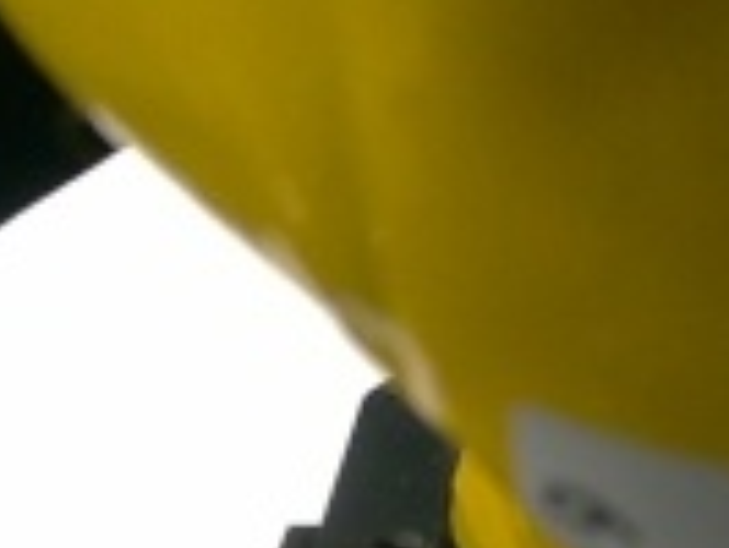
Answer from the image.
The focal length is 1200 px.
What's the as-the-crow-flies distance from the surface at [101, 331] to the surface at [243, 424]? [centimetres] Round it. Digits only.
8
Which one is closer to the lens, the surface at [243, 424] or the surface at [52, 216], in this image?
surface at [243, 424]
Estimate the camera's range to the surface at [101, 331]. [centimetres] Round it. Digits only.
38
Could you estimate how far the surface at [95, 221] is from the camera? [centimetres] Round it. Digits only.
43
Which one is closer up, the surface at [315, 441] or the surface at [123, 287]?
surface at [315, 441]
